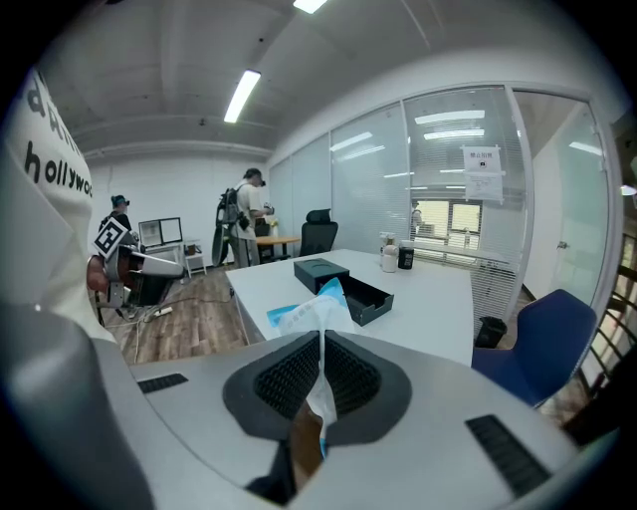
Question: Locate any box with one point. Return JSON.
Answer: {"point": [320, 273]}

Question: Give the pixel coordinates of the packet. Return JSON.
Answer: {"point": [310, 312]}

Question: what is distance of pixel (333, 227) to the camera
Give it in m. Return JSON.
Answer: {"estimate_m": 1.55}

